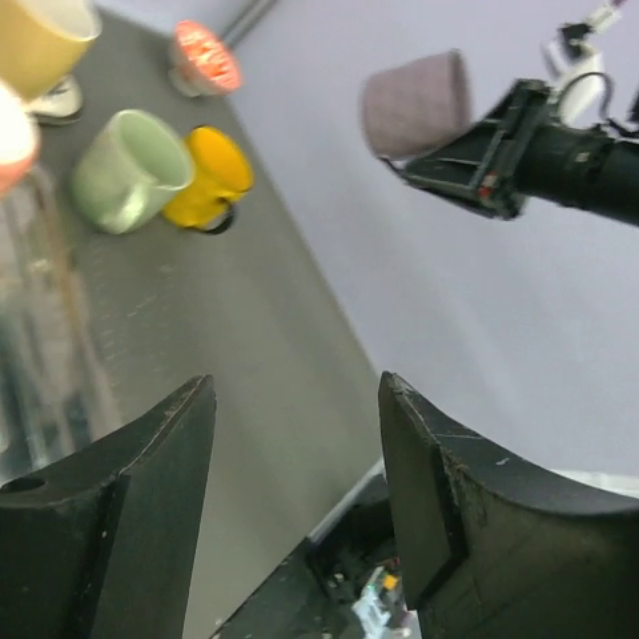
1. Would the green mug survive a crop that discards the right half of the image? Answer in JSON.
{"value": "yes"}
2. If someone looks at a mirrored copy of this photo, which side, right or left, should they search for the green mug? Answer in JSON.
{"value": "right"}
